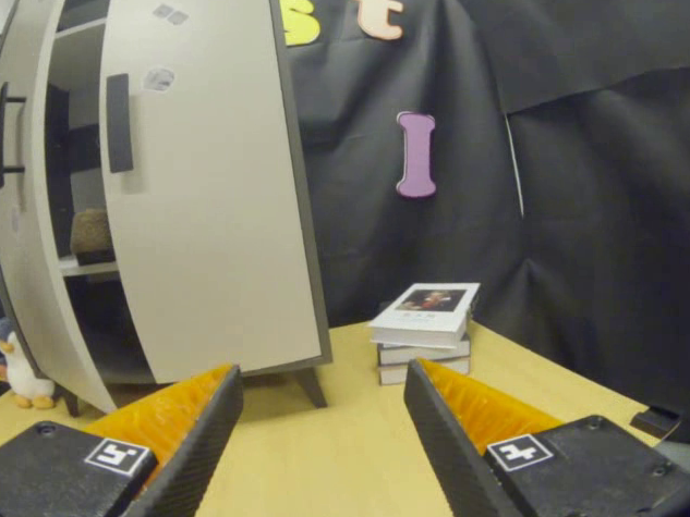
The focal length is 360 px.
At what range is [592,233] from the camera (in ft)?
2.684

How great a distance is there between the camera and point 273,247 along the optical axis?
45.7 cm

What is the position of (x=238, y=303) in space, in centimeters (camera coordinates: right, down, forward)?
(-14.1, 7.0, 44.8)

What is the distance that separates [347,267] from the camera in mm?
1038

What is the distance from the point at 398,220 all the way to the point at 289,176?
2.072ft

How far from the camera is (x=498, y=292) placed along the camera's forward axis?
44.54 inches

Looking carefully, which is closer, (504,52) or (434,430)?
(434,430)

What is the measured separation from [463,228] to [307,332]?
0.762m

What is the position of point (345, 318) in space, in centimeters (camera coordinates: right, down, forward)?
(0.2, 21.2, 107.1)

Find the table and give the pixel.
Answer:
(313, 482)

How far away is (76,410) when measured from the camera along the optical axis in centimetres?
43.1

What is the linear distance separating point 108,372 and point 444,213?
3.257ft

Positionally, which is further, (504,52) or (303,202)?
(504,52)

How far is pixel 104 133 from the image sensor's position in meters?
0.324

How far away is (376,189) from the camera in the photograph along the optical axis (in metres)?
1.004

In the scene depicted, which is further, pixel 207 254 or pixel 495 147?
pixel 495 147

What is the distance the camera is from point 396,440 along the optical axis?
0.414m

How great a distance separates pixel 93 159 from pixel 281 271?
0.556 meters
